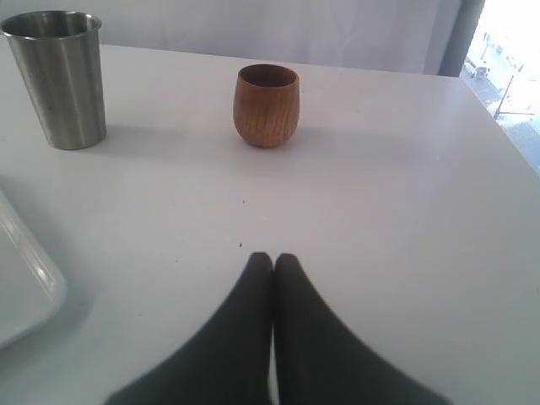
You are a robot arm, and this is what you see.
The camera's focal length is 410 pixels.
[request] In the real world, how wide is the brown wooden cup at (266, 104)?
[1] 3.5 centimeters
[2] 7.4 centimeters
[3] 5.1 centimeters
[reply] [2] 7.4 centimeters
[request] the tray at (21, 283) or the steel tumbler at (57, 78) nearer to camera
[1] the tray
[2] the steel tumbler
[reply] [1] the tray
